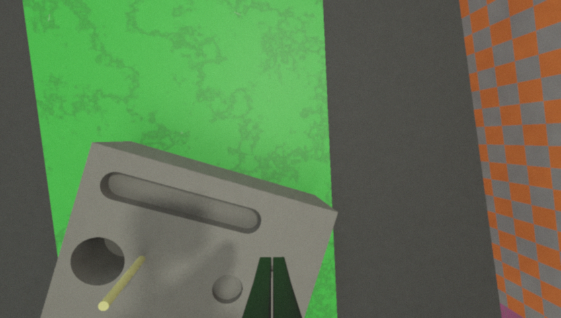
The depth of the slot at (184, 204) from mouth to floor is 14 mm.
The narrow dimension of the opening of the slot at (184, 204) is 22 mm.
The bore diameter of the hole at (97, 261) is 39 mm.
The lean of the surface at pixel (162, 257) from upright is 90 deg.
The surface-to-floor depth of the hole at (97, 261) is 52 mm.
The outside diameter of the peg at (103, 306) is 6 mm.
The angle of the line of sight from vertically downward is 10 deg.
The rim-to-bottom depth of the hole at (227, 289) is 6 mm.
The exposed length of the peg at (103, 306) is 61 mm.
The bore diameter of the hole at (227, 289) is 25 mm.
